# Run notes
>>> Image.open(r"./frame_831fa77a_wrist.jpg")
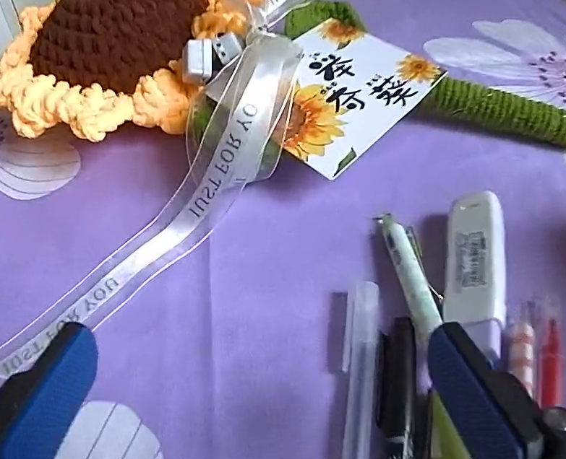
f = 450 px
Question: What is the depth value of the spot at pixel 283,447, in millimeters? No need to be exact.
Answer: 143 mm.

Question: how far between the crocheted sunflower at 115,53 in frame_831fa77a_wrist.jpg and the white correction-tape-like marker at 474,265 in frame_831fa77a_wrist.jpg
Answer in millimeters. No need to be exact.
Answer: 223 mm.

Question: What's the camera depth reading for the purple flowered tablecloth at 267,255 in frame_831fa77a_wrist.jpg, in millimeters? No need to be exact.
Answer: 199 mm.

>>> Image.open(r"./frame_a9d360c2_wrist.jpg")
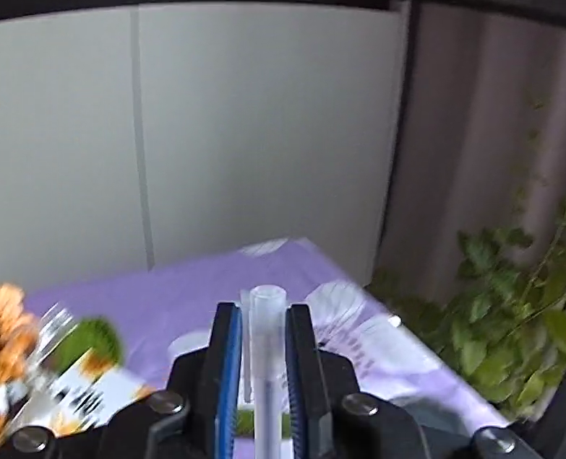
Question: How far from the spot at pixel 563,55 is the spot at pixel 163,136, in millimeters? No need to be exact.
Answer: 670 mm.

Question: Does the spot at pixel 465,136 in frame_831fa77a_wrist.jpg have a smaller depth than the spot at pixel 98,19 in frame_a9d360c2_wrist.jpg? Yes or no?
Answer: Yes.

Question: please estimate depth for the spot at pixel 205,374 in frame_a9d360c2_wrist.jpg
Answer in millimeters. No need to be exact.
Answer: 89 mm.

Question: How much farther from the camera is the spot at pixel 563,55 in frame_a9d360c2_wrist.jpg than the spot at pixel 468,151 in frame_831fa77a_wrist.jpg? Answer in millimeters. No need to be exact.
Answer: 349 mm.

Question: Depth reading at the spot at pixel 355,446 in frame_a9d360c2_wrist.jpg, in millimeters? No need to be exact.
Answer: 75 mm.

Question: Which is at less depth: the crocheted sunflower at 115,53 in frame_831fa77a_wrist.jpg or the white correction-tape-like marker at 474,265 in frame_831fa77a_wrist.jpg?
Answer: The white correction-tape-like marker.

